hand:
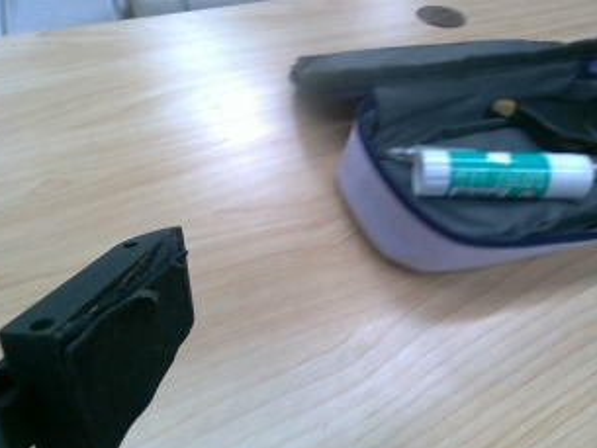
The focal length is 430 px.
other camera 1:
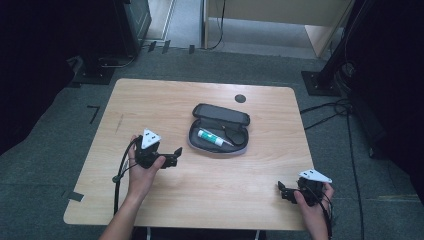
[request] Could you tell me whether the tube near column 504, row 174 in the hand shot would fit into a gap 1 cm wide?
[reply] no
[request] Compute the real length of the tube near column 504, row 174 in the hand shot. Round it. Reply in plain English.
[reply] The length of the tube near column 504, row 174 in the hand shot is about 10 cm.
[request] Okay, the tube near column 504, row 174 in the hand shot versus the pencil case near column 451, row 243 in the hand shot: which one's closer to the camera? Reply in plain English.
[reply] Between the tube near column 504, row 174 in the hand shot and the pencil case near column 451, row 243 in the hand shot, the one closer to the camera is the pencil case.
